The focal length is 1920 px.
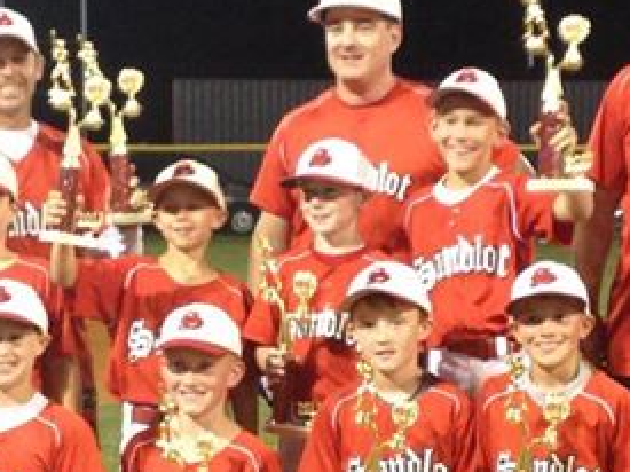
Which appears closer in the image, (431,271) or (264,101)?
(431,271)

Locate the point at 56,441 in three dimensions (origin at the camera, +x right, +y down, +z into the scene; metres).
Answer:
(-0.72, 0.57, 5.32)

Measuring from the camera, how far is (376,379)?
5.60 m

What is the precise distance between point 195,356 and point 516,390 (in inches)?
36.4

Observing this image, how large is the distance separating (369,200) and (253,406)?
750 mm

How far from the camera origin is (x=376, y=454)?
551cm

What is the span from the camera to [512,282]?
5.86 meters

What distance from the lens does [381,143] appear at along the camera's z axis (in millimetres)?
6120

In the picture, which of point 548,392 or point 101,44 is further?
point 101,44

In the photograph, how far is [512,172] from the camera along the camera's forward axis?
607 cm

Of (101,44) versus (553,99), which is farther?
(101,44)

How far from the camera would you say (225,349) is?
17.9 ft

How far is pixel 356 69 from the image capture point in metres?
6.09

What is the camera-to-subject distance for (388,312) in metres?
5.47

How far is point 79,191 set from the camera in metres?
5.79

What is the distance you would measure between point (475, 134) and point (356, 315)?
2.34ft

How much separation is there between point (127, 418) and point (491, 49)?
44403mm

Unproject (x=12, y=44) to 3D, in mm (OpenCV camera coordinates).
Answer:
(-964, -609, 6168)

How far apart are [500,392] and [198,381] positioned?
87cm

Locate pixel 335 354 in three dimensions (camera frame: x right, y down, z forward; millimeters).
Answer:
(63, 362, 5901)

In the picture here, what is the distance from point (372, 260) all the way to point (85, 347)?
1088 mm
